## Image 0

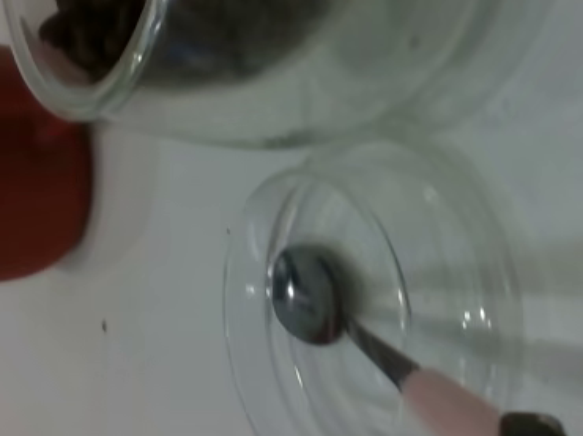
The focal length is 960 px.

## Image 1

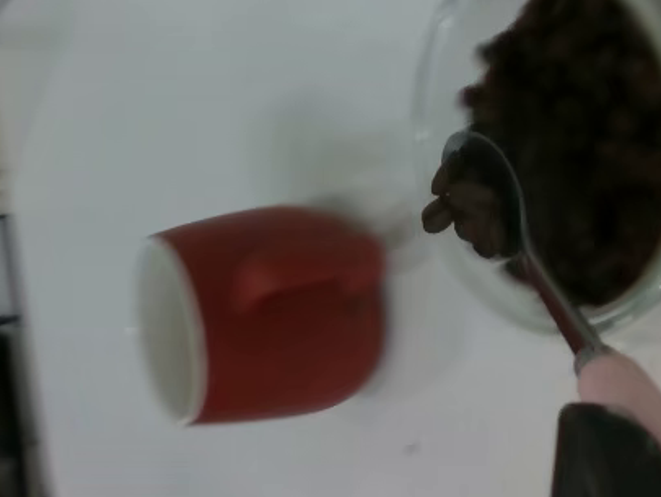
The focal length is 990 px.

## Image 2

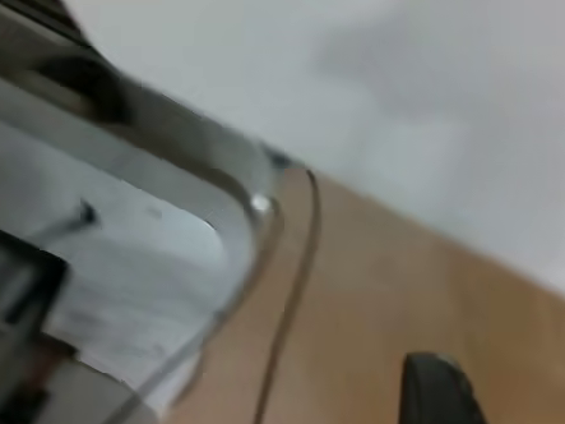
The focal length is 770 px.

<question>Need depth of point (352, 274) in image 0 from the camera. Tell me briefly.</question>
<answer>9.4 inches, roughly.</answer>
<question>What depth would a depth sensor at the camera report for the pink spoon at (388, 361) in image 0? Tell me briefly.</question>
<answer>Maybe 8.4 inches.</answer>
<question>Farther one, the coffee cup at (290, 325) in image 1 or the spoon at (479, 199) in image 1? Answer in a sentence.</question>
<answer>The coffee cup is more distant.</answer>
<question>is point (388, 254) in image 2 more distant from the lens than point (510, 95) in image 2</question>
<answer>Yes.</answer>
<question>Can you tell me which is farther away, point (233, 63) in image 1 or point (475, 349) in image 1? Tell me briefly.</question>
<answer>Point (233, 63) in image 1, by depth.</answer>
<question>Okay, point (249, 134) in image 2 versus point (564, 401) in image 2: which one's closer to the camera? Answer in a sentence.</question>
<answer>Point (249, 134) in image 2 is nearer.</answer>
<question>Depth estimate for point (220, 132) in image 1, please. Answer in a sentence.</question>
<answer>Point (220, 132) in image 1 sits about 21.1 inches away.</answer>
